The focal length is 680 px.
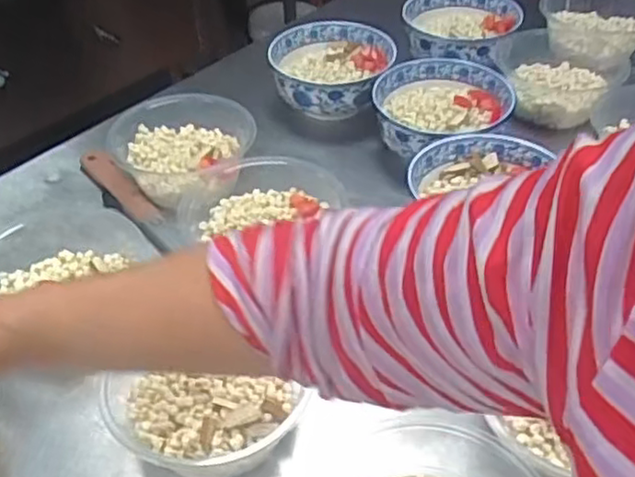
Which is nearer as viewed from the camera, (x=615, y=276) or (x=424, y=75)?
(x=615, y=276)

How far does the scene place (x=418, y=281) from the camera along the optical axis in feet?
0.963

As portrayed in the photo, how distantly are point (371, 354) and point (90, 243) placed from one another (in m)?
0.510

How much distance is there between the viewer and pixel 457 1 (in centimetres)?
106.1

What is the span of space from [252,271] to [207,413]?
22.8 centimetres

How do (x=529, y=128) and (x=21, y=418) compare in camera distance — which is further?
(x=529, y=128)

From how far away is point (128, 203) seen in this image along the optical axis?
80.2cm

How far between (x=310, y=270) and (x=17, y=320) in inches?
6.36

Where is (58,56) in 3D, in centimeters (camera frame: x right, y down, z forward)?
(-60.1, -42.2, 157.2)

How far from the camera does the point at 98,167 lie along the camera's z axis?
2.783 feet

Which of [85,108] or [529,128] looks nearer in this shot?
[529,128]

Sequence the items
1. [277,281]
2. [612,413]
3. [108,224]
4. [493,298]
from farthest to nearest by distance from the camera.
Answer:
[108,224] > [277,281] > [493,298] > [612,413]

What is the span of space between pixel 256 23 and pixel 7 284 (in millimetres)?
1962

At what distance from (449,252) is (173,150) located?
0.595m

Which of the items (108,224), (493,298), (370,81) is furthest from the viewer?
(370,81)

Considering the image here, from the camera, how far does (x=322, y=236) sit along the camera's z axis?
36.0 centimetres

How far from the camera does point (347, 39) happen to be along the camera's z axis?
0.998 m

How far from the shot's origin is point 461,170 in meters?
0.760

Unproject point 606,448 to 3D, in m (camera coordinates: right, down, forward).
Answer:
(0.094, 0.068, 0.220)

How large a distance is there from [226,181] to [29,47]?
0.984 metres

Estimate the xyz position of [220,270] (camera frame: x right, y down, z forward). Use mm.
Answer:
(-52, 17, 360)

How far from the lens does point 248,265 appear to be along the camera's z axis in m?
0.360

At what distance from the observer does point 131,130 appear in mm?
828
